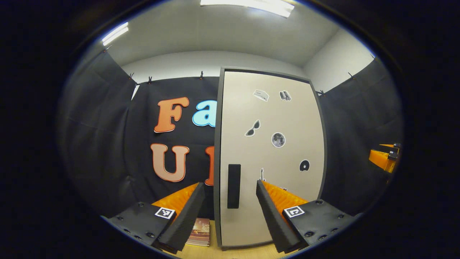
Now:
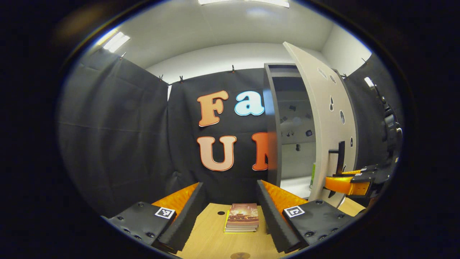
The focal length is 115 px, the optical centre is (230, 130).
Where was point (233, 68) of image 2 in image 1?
[201, 74]
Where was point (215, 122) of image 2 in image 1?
[170, 129]
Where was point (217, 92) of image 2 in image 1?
[179, 98]
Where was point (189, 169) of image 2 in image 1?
[143, 175]
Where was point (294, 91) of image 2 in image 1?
hidden
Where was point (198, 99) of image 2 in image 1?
[159, 103]
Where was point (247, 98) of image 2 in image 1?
[207, 107]
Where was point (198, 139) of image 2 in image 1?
[152, 145]
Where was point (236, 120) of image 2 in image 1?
[192, 130]
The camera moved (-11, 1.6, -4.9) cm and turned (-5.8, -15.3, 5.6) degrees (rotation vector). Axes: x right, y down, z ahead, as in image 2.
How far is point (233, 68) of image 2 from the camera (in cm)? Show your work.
In image 1: (201, 74)
Lens distortion: too large to triangulate
Estimated depth ≈ 97.6 cm
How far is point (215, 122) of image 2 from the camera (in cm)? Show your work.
In image 1: (170, 129)
Lens distortion: too large to triangulate
Estimated depth ≈ 88.8 cm
